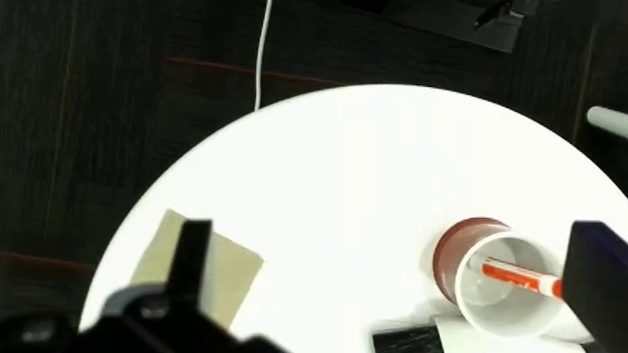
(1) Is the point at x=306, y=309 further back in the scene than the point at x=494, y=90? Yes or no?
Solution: No
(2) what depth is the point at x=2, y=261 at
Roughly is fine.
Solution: Roughly 4 feet
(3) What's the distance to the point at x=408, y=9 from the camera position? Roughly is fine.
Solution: Roughly 4 feet
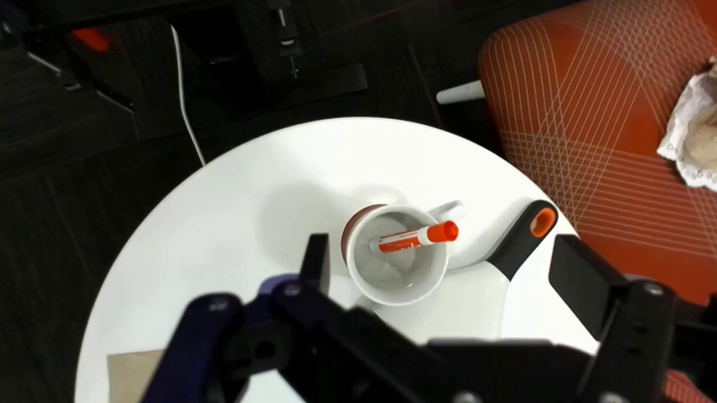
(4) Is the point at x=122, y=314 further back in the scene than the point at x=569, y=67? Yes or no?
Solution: No
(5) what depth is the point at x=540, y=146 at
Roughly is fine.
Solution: Roughly 3 feet
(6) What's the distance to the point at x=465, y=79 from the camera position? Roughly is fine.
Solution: Roughly 4 feet
